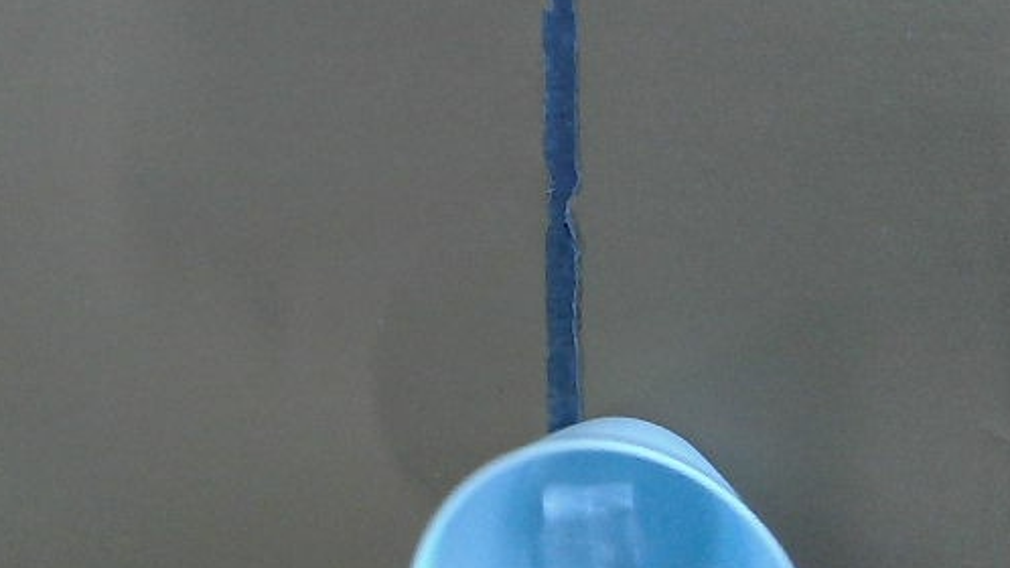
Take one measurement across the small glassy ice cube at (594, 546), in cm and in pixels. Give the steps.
True size ≈ 2.6 cm
Endpoints: (540, 546), (641, 546)
Size in the image = 641 - 540 = 101 px
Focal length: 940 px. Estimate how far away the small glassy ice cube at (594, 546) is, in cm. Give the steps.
Distance = focal length · true size / size in the image = 940 · 2.6 / 101 = 24.2 cm
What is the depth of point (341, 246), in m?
0.286
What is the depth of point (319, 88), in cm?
28.9
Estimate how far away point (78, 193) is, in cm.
31.5
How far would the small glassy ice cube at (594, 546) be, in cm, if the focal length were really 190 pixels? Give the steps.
Distance = focal length · true size / size in the image = 190 · 2.6 / 101 = 4.9 cm
